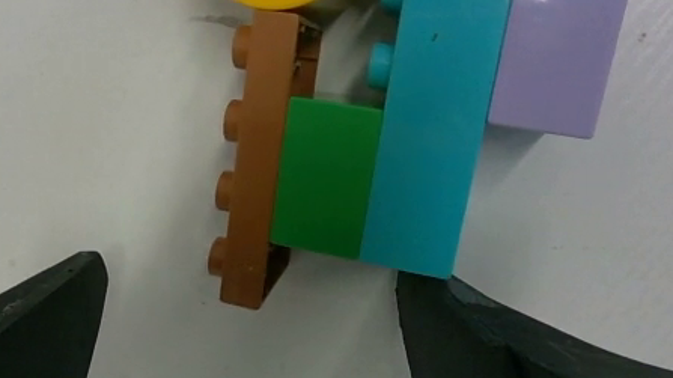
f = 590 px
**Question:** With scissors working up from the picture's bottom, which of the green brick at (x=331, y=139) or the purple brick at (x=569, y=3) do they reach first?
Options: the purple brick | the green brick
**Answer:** the green brick

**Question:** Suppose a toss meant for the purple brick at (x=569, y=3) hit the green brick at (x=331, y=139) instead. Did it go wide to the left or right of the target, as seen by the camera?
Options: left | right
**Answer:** left

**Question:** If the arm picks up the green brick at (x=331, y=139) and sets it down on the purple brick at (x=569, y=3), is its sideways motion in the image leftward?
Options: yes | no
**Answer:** no

